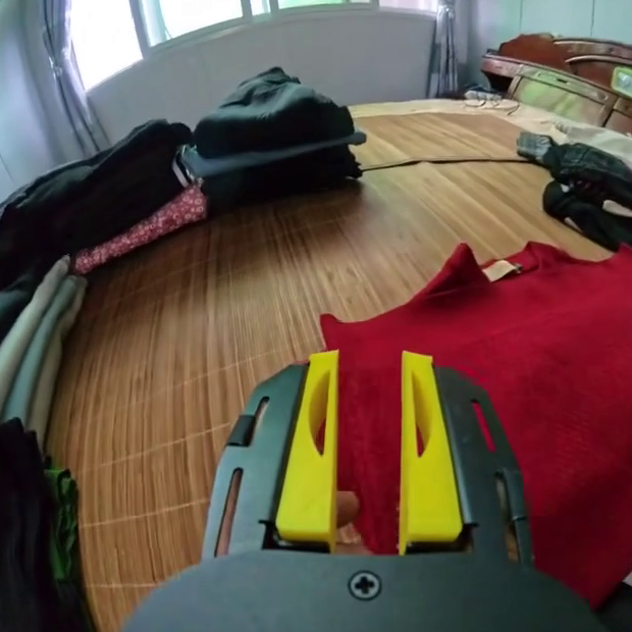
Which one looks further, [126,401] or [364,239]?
[364,239]

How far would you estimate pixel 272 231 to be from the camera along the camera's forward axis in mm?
609

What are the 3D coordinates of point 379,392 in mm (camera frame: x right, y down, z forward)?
(62, 75, 272)

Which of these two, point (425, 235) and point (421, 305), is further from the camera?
point (425, 235)

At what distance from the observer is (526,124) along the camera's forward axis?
116.7 cm

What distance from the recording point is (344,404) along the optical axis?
0.265 meters

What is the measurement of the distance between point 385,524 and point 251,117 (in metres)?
0.741

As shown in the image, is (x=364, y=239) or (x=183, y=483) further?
(x=364, y=239)

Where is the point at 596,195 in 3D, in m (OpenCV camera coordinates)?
(0.760, -0.390, 0.526)

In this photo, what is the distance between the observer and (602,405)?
7.79 inches

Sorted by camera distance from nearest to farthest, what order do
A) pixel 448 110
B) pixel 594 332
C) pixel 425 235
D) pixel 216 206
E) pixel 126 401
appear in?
pixel 594 332 → pixel 126 401 → pixel 425 235 → pixel 216 206 → pixel 448 110

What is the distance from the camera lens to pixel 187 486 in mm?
287

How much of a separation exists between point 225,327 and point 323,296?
6.28 inches

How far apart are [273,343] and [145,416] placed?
21.8 centimetres

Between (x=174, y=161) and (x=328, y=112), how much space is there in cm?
35.5

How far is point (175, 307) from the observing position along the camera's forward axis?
50.7 centimetres

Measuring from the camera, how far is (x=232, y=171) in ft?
2.052

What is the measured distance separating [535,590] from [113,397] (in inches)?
21.12

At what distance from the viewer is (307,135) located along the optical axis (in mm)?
593

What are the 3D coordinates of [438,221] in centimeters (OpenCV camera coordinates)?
(24.6, -20.3, 55.0)

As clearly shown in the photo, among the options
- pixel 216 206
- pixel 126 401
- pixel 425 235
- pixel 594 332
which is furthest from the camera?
pixel 216 206

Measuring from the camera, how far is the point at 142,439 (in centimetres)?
34.0

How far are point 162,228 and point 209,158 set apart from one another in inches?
7.76
